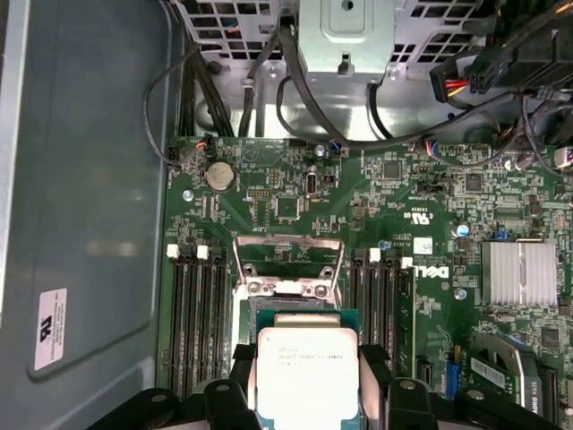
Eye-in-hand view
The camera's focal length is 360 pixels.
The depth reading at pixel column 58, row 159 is 5.5 in.
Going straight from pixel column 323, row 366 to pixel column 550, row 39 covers 7.8 in.
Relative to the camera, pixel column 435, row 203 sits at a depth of 9.9 in.
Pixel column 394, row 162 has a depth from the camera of 10.0 in.
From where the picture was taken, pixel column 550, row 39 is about 7.1 in away.
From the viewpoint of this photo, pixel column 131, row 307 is 8.4 in away.
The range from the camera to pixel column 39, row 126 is 4.9 in.
